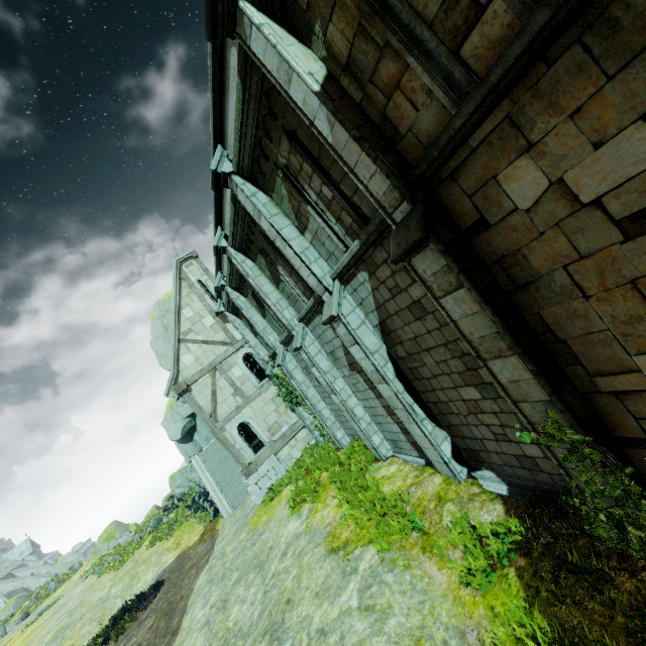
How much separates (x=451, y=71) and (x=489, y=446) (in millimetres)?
6524

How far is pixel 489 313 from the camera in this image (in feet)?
14.0

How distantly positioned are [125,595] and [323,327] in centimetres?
2330

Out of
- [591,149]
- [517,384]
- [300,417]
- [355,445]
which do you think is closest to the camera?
[591,149]

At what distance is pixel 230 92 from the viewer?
6520 millimetres

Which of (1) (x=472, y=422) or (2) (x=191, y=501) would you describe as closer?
(1) (x=472, y=422)

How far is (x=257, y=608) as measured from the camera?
9016mm

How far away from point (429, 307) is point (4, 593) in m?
92.5

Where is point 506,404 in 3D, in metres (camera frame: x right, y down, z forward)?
(3.20, 1.42, 5.65)

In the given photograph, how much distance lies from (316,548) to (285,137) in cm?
1023

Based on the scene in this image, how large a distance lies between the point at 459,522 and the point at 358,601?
2.52 metres

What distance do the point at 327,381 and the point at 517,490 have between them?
19.8 feet

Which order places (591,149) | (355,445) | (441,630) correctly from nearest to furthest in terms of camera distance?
(591,149)
(441,630)
(355,445)

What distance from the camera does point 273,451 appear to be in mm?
17297

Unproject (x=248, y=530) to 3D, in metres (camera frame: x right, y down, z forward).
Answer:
(-3.44, 9.62, 14.98)

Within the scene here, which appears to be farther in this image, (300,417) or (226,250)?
(300,417)

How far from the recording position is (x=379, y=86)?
4.35 metres

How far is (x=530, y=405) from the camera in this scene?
4613 mm

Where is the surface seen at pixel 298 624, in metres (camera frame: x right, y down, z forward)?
(-0.53, 6.51, 6.98)

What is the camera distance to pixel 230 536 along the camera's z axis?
632 inches

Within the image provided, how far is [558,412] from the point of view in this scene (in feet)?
14.1

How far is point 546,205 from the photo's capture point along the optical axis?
360 centimetres

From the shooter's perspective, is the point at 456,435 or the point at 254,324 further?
the point at 254,324
